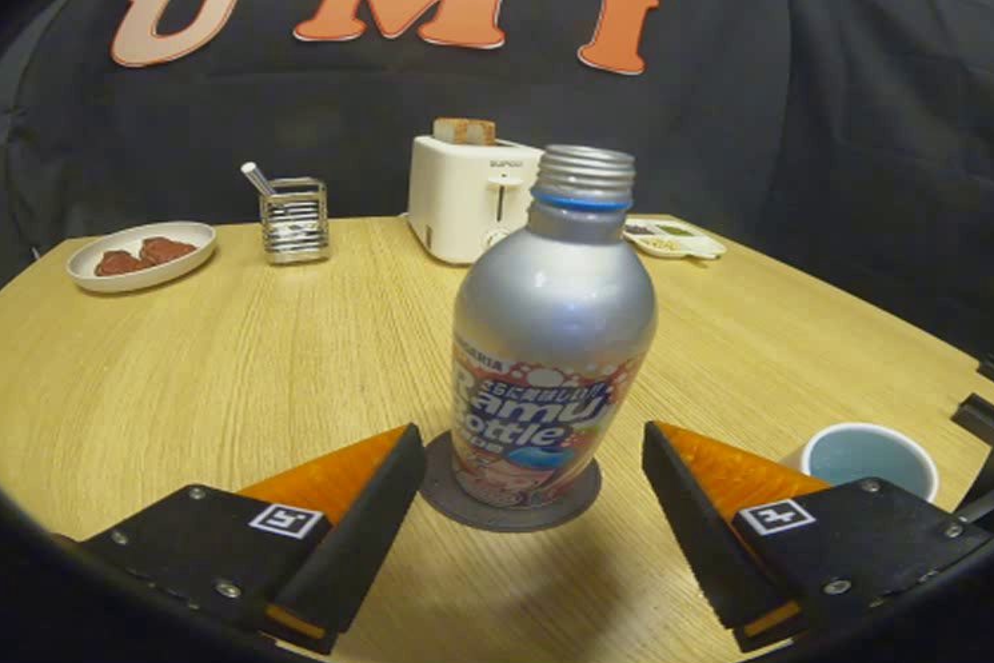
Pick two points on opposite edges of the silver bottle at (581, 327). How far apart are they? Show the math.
True span ≈ 6.0 cm
Edges: (454, 324), (654, 330)
Apparent span = sqrt((654 - 454)^2 + (330 - 324)^2) = 200 px
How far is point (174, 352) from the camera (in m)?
0.241
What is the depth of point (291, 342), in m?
0.277
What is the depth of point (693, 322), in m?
0.369
